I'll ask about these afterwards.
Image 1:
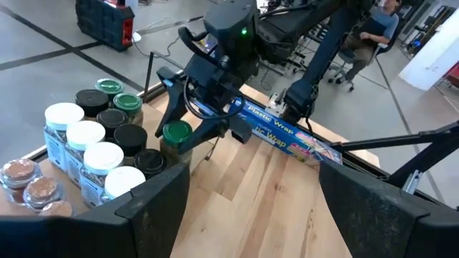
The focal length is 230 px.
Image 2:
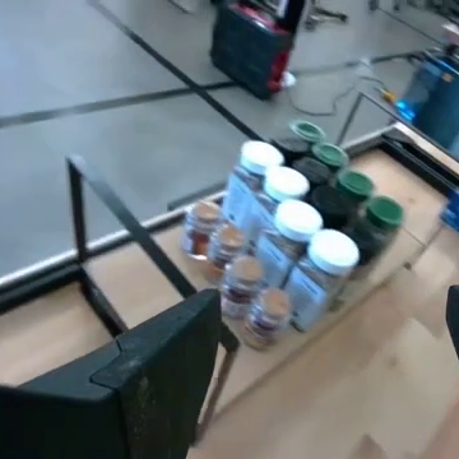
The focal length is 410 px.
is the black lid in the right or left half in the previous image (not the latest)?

left

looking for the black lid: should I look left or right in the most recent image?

right

